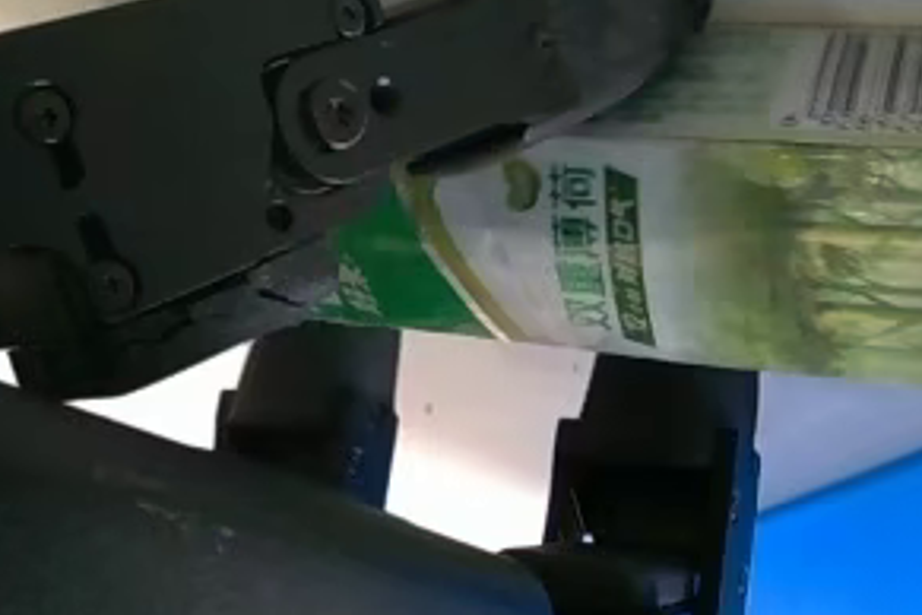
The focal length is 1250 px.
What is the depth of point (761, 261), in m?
0.136
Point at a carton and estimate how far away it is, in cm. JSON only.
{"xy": [822, 204], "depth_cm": 13.0}
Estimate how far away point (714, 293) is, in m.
0.141
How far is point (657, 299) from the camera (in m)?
0.145
